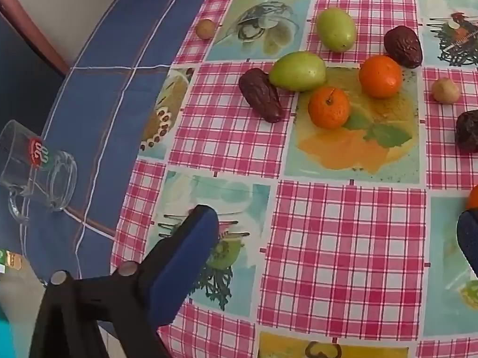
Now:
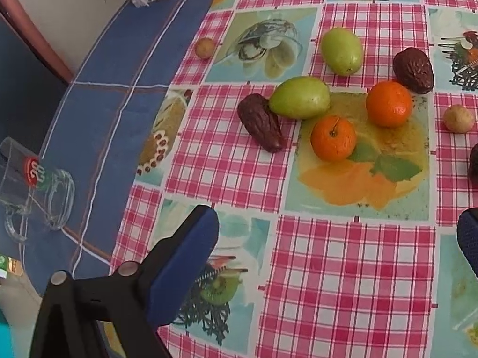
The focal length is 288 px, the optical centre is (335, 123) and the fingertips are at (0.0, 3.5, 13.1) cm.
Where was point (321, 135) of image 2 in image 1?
[318, 105]
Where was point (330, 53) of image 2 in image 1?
[325, 31]
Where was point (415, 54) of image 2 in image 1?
[405, 32]
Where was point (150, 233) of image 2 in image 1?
[154, 205]
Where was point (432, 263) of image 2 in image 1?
[423, 223]
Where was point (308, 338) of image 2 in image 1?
[308, 298]
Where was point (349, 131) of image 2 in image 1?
[344, 100]
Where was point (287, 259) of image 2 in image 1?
[287, 221]
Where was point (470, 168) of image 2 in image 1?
[457, 135]
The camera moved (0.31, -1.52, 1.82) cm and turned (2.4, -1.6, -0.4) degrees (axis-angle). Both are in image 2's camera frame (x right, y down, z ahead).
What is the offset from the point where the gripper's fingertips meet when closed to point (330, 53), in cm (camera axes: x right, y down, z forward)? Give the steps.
In image 1: (325, 31)
Lens distortion: too large to triangulate
Depth by eye ≈ 25.4 cm
Right of the camera = (x - centre x) × depth / focal length = (330 - 335) × 25.4 / 288 = -0.4 cm
Down from the camera = (y - centre y) × depth / focal length = (53 - 123) × 25.4 / 288 = -6.2 cm
Offset = (right, down, depth) - fingertips = (-0.4, -6.2, 25.4) - (0.0, 3.5, 13.1) = (-0.4, -9.7, 12.3) cm
Between the fingers? no
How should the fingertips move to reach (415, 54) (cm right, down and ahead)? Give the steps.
In image 1: (405, 32)
Lens distortion: small
Without the rotation = (405, 32) rotated by (-2.4, 1.6, 0.4) degrees = (413, 45)
Shift in y = 45 - 54 = -9 px, too small to triangulate
Depth by eye ≈ 24.4 cm
Right of the camera ≈ 7.2 cm
Down from the camera ≈ -6.1 cm
Offset = (right, down, depth) - fingertips = (7.2, -6.1, 24.4) - (0.0, 3.5, 13.1) = (7.2, -9.6, 11.3) cm
Between the fingers? no
